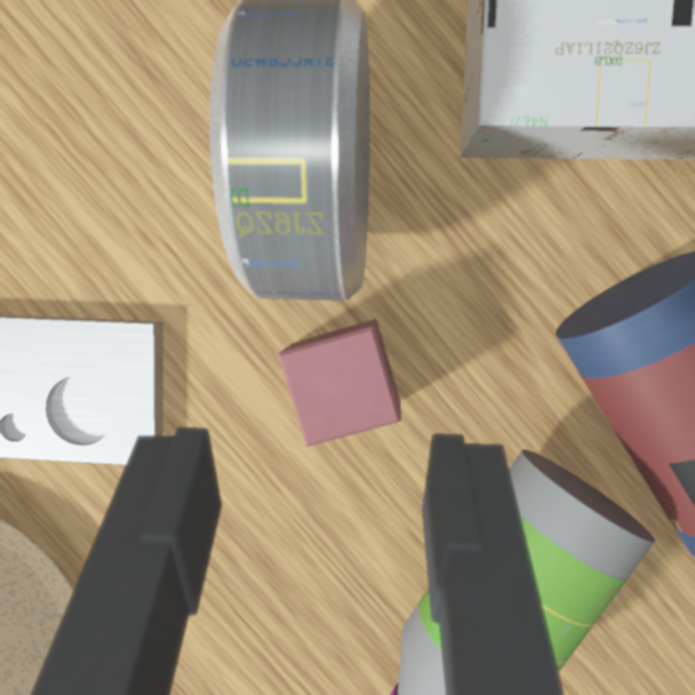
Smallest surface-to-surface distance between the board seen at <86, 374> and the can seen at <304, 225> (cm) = 5
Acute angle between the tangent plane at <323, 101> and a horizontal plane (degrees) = 8
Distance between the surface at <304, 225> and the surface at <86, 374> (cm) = 13
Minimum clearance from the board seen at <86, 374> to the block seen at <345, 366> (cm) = 5
